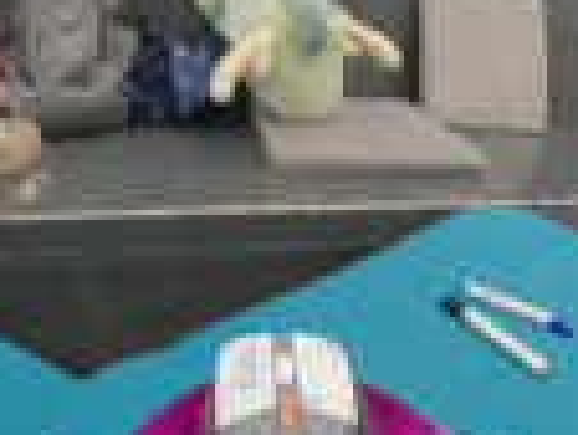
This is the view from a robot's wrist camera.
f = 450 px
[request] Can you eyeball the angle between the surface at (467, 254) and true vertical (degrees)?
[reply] Approx. 90 deg
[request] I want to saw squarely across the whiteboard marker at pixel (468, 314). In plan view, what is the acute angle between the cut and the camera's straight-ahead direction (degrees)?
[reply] Approx. 56 deg
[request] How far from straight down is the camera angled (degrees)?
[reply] Approx. 63 deg
